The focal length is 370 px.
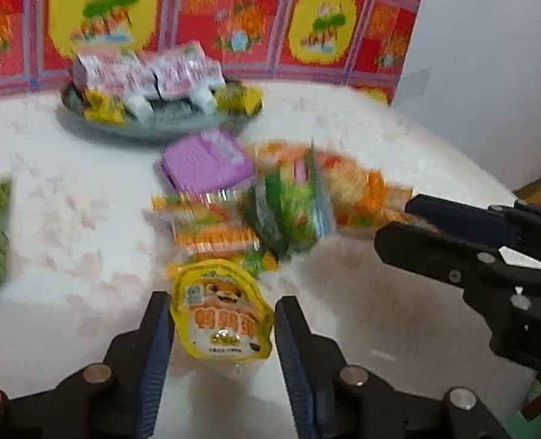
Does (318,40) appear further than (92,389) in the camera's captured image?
Yes

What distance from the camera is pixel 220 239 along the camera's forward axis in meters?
0.163

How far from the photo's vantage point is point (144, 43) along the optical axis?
0.348 metres

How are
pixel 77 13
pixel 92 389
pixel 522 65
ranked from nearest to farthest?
pixel 92 389
pixel 77 13
pixel 522 65

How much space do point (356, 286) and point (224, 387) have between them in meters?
0.092

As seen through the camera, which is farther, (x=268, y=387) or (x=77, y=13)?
(x=77, y=13)

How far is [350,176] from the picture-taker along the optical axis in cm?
21.6

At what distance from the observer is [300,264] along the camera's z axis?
0.636ft

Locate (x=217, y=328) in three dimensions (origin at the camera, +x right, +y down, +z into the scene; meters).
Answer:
(-0.016, 0.033, 0.108)

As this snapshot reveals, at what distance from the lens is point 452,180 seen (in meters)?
0.323

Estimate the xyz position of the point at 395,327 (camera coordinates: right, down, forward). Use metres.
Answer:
(0.064, 0.054, 0.173)

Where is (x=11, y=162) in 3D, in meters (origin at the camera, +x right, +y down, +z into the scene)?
(-0.174, -0.038, 0.203)

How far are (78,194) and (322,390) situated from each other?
179 mm

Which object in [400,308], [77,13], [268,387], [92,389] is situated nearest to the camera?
[92,389]

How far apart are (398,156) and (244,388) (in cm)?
27.0

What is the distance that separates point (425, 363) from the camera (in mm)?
158

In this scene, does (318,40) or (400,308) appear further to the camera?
(318,40)

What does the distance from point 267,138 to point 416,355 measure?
0.210m

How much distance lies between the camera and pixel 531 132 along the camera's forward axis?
1.350 meters

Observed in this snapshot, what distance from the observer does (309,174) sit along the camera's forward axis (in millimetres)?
173

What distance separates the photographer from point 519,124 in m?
1.178

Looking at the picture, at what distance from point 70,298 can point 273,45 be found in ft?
1.331

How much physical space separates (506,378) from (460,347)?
3.5cm
